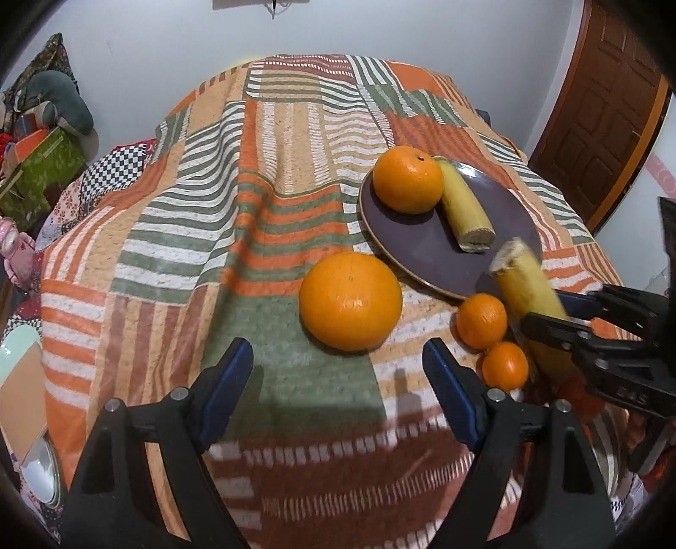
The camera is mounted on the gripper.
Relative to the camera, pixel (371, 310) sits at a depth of 5.5 in.
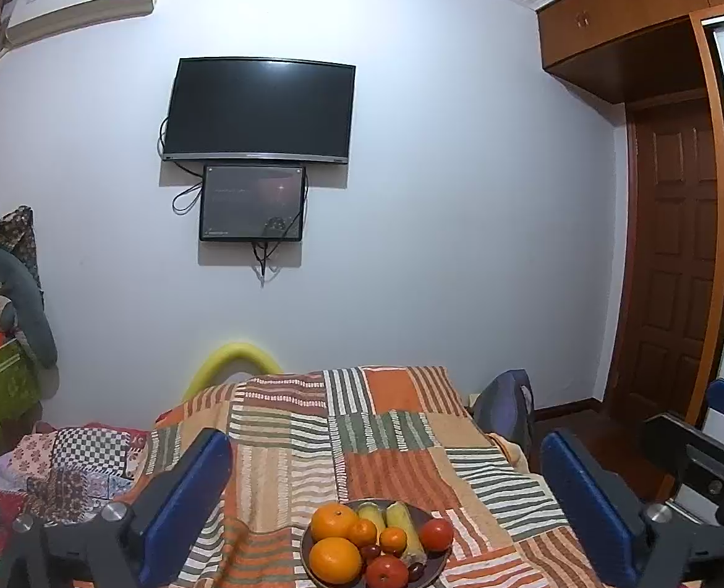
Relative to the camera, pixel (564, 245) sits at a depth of 73.0 in.
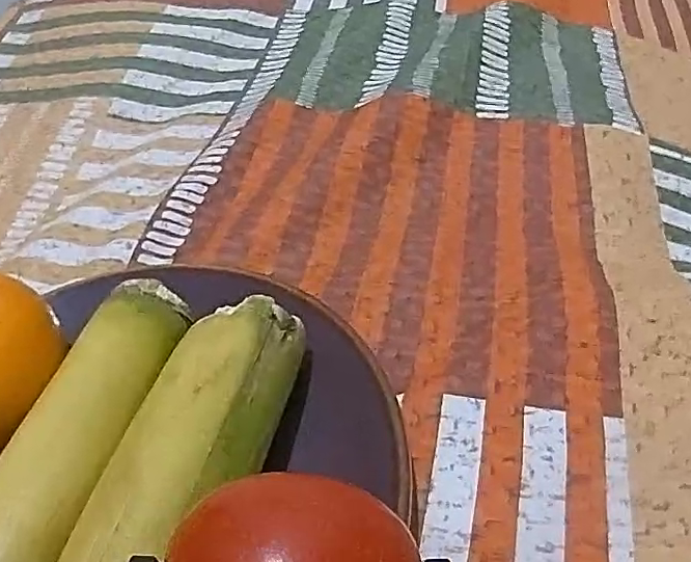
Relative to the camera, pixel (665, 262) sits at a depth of 9.3 in.
